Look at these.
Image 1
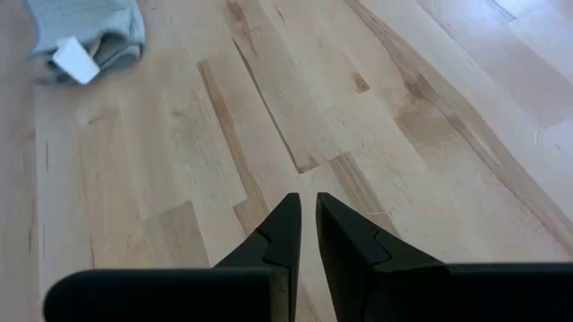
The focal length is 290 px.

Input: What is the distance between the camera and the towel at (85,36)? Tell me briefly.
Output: The estimated depth of the towel at (85,36) from the camera is 0.289 m.
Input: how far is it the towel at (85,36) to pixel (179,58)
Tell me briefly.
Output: A string stretched from the towel at (85,36) to pixel (179,58) would measure 0.094 m.
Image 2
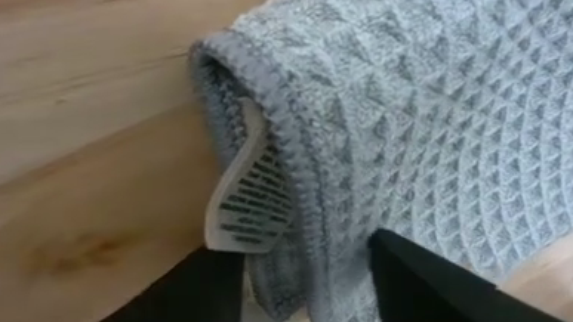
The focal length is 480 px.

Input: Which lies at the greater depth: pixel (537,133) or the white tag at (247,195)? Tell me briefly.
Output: Of pixel (537,133) and the white tag at (247,195), the one sitting further away is pixel (537,133).
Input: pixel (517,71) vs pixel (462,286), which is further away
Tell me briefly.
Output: Between pixel (462,286) and pixel (517,71), the one that lies farther from the camera is pixel (517,71).
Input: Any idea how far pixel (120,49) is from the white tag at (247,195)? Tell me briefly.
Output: As the crow flies, pixel (120,49) to the white tag at (247,195) is 0.032 m.
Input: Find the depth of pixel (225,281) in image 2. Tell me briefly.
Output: The depth of pixel (225,281) in image 2 is 0.084 m.
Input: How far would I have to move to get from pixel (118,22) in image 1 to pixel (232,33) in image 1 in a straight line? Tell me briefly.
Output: A string stretched from pixel (118,22) in image 1 to pixel (232,33) in image 1 would measure 0.119 m.
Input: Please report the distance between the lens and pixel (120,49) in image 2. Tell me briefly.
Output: In camera coordinates, pixel (120,49) in image 2 has a depth of 0.075 m.
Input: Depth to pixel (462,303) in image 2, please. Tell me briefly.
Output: Along the camera's viewing axis, pixel (462,303) in image 2 is 0.071 m out.
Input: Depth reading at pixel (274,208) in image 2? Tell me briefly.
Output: The distance from the camera to pixel (274,208) in image 2 is 0.088 m.
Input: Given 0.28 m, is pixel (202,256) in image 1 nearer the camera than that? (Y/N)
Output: Y.
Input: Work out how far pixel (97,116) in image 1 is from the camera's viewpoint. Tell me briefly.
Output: Relative to the camera, pixel (97,116) in image 1 sits at a depth of 0.286 m.
